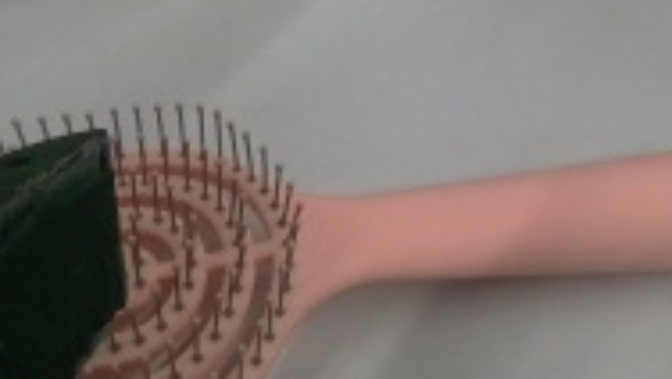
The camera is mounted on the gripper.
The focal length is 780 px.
Which is the more distant of the spot at pixel 62,23 and the spot at pixel 562,194?
1) the spot at pixel 562,194
2) the spot at pixel 62,23
Answer: 2)
Which is the more distant of the spot at pixel 580,366 and the spot at pixel 495,109?
1) the spot at pixel 580,366
2) the spot at pixel 495,109
Answer: 2)
Which is the more distant of the spot at pixel 627,355 and the spot at pixel 23,323?
1) the spot at pixel 23,323
2) the spot at pixel 627,355
Answer: 2)
Report the depth value at the spot at pixel 205,123.
1) 97.9 centimetres
2) 45.2 centimetres
3) 20.9 centimetres
Answer: 3)
Find the distance between the spot at pixel 62,23 and the spot at pixel 627,355.
1) 17.3 centimetres
2) 5.6 centimetres
3) 3.2 centimetres
4) 9.8 centimetres
Answer: 1)
How far apart, point to point, are the spot at pixel 580,366 and the spot at pixel 495,109?
1) 13.7 centimetres
2) 7.7 centimetres
Answer: 2)
Please give distance of the spot at pixel 23,323 from the spot at pixel 562,194.
1) 12.7 centimetres
2) 24.1 centimetres
Answer: 1)
